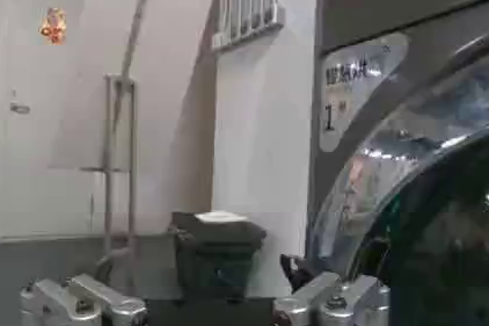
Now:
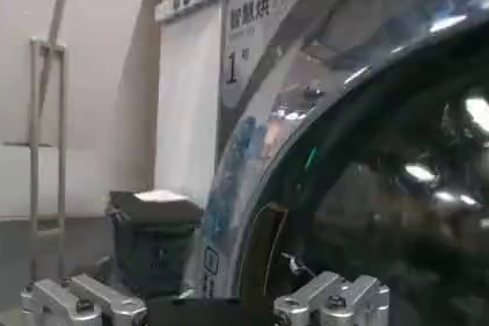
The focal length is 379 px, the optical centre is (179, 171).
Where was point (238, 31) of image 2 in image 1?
[334, 87]
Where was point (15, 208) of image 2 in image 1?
[78, 227]
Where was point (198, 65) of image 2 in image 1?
[256, 91]
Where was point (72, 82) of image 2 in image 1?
[141, 112]
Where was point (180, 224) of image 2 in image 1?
[241, 245]
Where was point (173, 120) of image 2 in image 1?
[231, 143]
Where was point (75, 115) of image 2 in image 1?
[143, 142]
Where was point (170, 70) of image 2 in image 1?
[228, 95]
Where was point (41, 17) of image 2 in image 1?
[116, 55]
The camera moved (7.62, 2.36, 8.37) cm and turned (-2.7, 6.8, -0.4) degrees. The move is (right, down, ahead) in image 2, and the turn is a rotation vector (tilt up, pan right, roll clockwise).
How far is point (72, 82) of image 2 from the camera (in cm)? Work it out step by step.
Same point in image 1: (141, 112)
Lens distortion: small
Corrected for the turn = (141, 112) rotated by (2.7, -6.8, 0.4) degrees = (95, 92)
Disparity in x = 95 − 72 = 23 px
Pixels from centre = 95 − 179 = -84 px
Depth = (focal length × move right − pixels from centre × move ahead) / disparity = (379 × 7.62 − (-84) × 8.37) / 23 = (2887.98 − (-703.08)) / 23 = 3591.06 / 23 = 156.1 cm
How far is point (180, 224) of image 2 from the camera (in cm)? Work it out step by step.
Same point in image 1: (241, 245)
Lens distortion: small
Corrected for the turn = (241, 245) rotated by (2.7, -6.8, 0.4) degrees = (195, 226)
Disparity in x = 195 − 180 = 15 px
Pixels from centre = 195 − 179 = 16 px
Depth = (focal length × move right − pixels from centre × move ahead) / disparity = (379 × 7.62 − 16 × 8.37) / 15 = (2887.98 − 133.92) / 15 = 2754.06 / 15 = 183.6 cm
